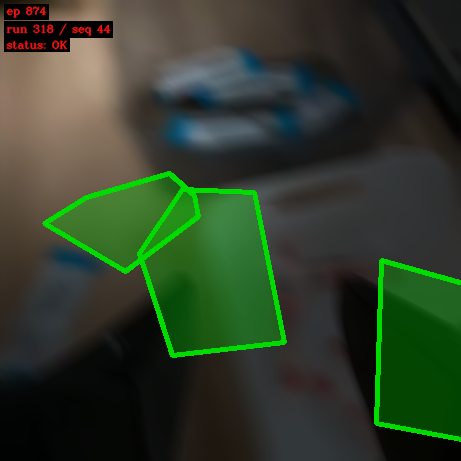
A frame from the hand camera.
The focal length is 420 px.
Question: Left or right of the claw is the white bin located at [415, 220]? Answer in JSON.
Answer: {"result": "right"}

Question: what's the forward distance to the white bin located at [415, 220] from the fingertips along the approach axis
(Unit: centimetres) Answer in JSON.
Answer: {"result_cm": 14.1}

